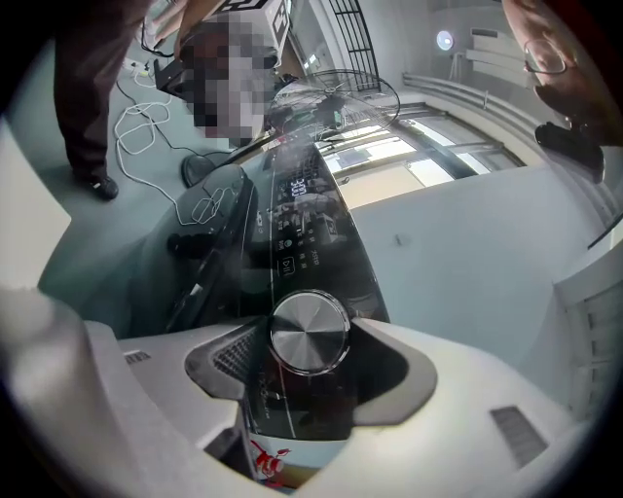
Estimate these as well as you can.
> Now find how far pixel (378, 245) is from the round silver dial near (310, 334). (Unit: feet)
3.2 feet.
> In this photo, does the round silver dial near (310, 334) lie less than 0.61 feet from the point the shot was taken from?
Yes.
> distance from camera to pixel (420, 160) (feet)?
5.6 feet.
